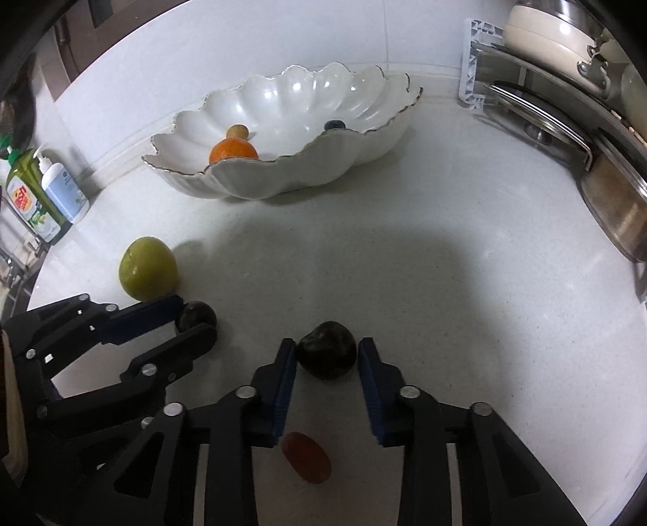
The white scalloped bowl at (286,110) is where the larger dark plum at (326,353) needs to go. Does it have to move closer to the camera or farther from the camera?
Farther.
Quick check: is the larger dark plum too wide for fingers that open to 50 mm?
No.
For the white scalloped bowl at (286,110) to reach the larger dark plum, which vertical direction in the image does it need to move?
Down.
